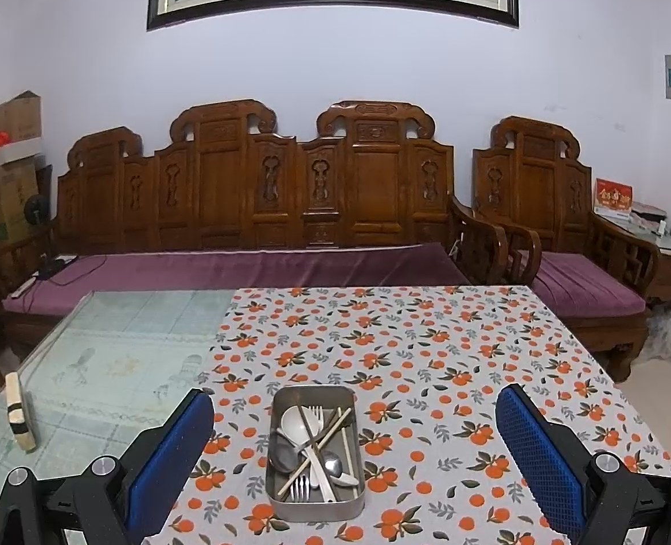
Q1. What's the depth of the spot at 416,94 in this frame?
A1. 1.43 m

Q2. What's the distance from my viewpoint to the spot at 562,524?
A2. 0.05 m

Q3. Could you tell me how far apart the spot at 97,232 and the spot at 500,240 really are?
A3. 1.86 m

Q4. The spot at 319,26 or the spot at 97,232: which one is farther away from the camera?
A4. the spot at 97,232

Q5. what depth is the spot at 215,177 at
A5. 1.52 m

